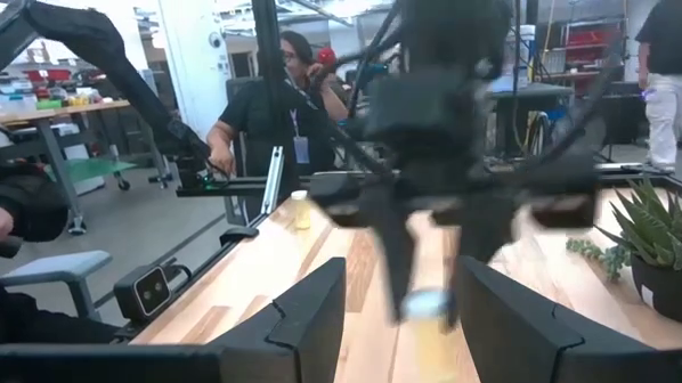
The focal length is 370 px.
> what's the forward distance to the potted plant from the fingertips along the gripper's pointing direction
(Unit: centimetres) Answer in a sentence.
Along the tool axis, the potted plant sits beyond the tool tip by 19.2 cm.
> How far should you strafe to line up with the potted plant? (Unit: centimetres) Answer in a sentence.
To line the gripper up with the potted plant, it needs to move 25.7 cm right.
